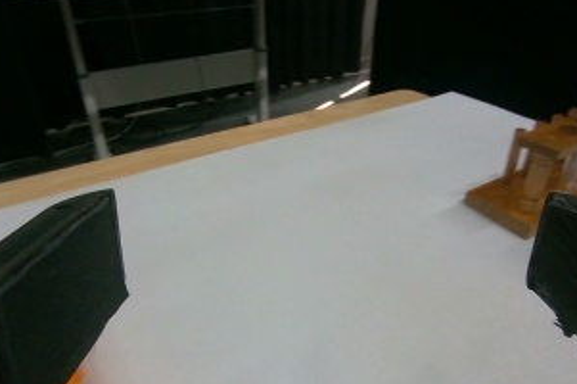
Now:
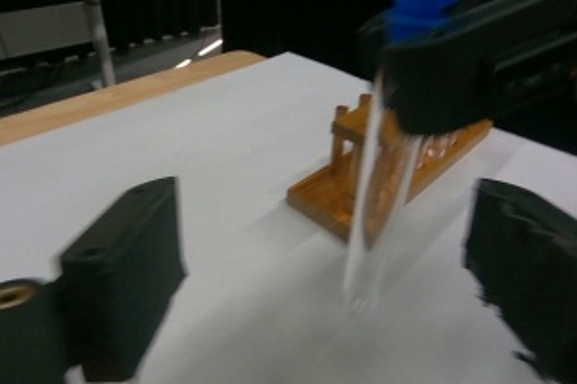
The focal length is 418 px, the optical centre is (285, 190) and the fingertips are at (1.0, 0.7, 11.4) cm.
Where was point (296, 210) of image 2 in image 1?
[472, 208]
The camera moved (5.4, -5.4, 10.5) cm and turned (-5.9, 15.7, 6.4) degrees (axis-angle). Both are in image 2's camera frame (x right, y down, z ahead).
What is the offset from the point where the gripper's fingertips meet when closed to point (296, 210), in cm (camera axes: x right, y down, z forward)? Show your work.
Same point in image 1: (472, 208)
Lens distortion: small
With the camera's turn undone = (472, 208) rotated by (5.9, -15.7, -6.4) degrees = (346, 152)
Parallax in y = 152 − 210 = -58 px
Pixels from centre = 152 − 190 = -38 px
Depth = (focal length × move down − pixels from centre × move ahead) / parallax = (418 × (-5.4) − (-38) × 10.5) / (-58) = (-2257.2 − (-399)) / (-58) = -1858.2 / (-58) = 32.0 cm
Right of the camera = (x − centre x) × depth / focal length = (296 − 285) × 32.0 / 418 = 0.8 cm
Down from the camera = (y − centre y) × depth / focal length = (210 − 190) × 32.0 / 418 = 1.5 cm
Offset = (right, down, depth) − fingertips = (0.8, 1.5, 32.0) − (1.0, 0.7, 11.4) = (-0.2, 0.8, 20.6) cm
Between the fingers? no
